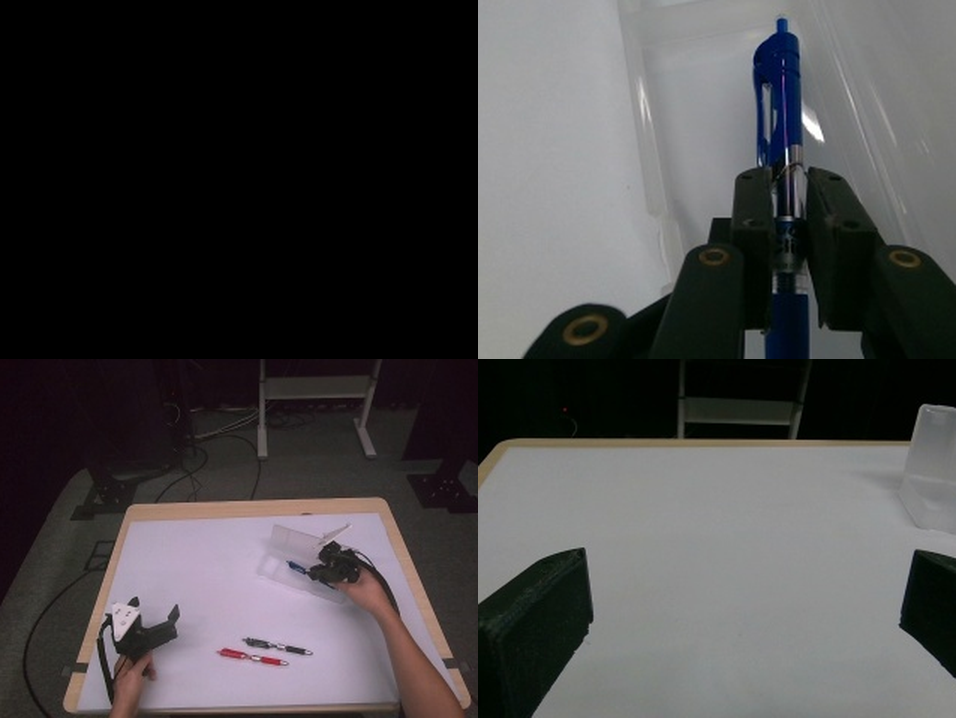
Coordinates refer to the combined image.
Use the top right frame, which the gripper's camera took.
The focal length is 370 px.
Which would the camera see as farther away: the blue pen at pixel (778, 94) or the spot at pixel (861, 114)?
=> spot at pixel (861, 114)
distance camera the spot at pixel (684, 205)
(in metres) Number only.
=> 0.134
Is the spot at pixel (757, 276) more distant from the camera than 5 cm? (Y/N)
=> Y
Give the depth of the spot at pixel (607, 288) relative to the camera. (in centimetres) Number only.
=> 12.8
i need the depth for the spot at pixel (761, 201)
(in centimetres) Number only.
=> 8.2
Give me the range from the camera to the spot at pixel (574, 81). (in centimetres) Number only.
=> 15.2
